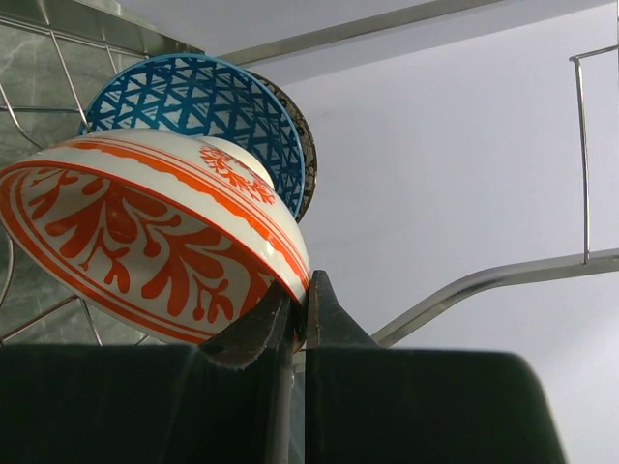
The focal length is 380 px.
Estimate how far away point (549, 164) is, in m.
0.589
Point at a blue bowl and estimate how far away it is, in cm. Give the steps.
Pixel: (186, 94)
Edge pixels: (114, 77), (303, 157)
Span in the image = √((303 − 114)² + (157 − 77)²) = 205 px
Physical span ≈ 10.5 cm
Depth = focal length × physical span ÷ span in the image = 380 × 10.5 ÷ 205 = 19.5 cm
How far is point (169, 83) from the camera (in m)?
0.203
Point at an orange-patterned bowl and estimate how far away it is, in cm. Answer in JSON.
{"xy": [149, 221], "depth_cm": 16.4}
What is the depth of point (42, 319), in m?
0.196
